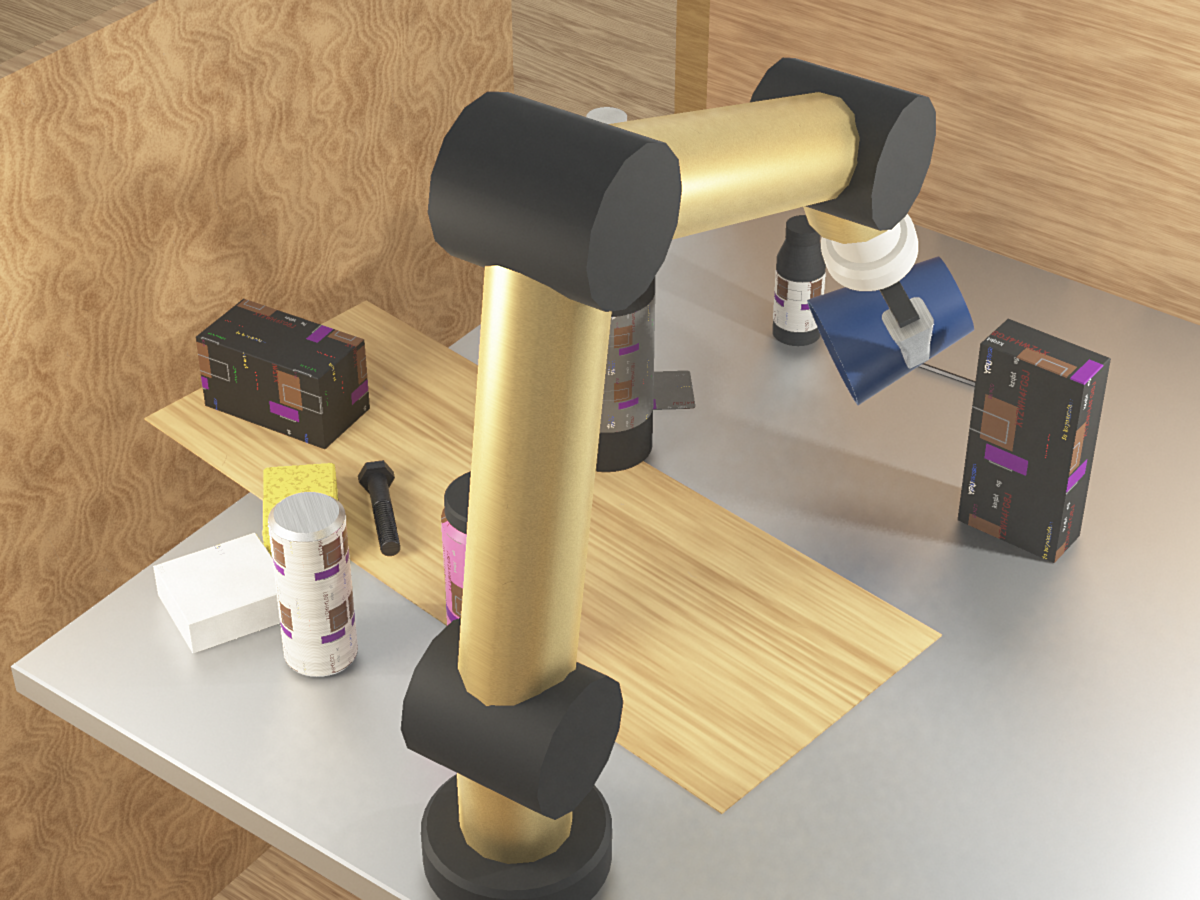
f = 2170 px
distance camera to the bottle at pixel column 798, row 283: 1.84 m
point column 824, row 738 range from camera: 1.51 m
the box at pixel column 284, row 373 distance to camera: 1.74 m
